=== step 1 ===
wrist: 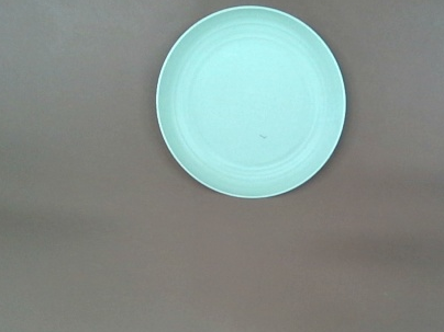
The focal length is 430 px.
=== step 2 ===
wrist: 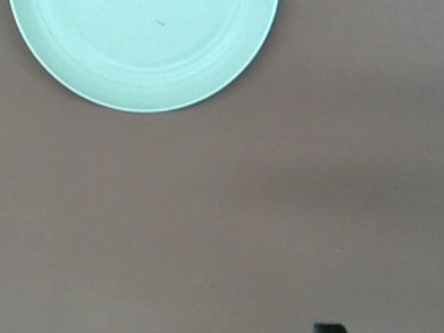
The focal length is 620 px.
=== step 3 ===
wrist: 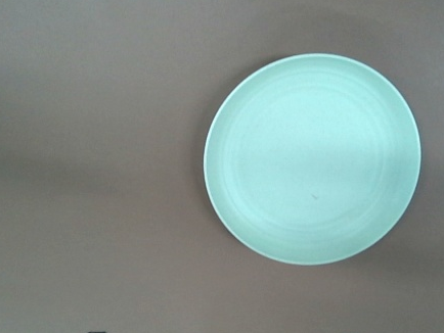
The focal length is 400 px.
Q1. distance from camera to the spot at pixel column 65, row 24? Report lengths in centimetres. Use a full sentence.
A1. Along the camera's viewing axis, the spot at pixel column 65, row 24 is 42.1 cm out.

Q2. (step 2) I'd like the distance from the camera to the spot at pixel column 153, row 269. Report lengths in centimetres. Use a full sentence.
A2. The distance between the lens and the spot at pixel column 153, row 269 is 60.5 cm.

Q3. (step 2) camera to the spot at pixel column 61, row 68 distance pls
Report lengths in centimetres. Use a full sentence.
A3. The camera is separated from the spot at pixel column 61, row 68 by 51.8 cm.

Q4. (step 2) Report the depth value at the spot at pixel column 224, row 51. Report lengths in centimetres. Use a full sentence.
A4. The range from the camera to the spot at pixel column 224, row 51 is 52.5 cm.

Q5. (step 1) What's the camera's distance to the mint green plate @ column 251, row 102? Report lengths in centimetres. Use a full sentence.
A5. The mint green plate @ column 251, row 102 appears at a camera distance of 52.8 cm.

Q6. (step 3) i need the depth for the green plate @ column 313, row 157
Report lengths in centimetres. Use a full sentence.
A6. Measured from the camera, the green plate @ column 313, row 157 is 42.1 cm away.

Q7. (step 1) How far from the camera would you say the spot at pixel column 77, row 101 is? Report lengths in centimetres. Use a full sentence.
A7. Judging by eye, the spot at pixel column 77, row 101 is 56.0 cm from the camera.

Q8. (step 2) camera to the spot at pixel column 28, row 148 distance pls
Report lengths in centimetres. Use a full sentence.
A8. Seen from the camera, the spot at pixel column 28, row 148 lies at a depth of 55.6 cm.

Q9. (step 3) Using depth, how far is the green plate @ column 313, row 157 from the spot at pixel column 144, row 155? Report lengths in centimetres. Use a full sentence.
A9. The actual distance between the green plate @ column 313, row 157 and the spot at pixel column 144, row 155 is close to 18.3 cm.

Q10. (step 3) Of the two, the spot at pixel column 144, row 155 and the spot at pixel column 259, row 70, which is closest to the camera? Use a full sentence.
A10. The spot at pixel column 144, row 155 and the spot at pixel column 259, row 70 differ in depth, and the closer of them is the spot at pixel column 259, row 70.

